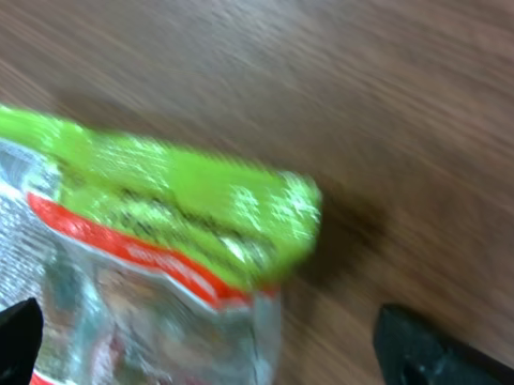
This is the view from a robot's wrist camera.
- sideways alignment to the green packet at pixel (223, 210) (millimeters; use signs: + is right): +4
- approach-axis distance from fingertips to the green packet at pixel (223, 210) (millimeters): 7
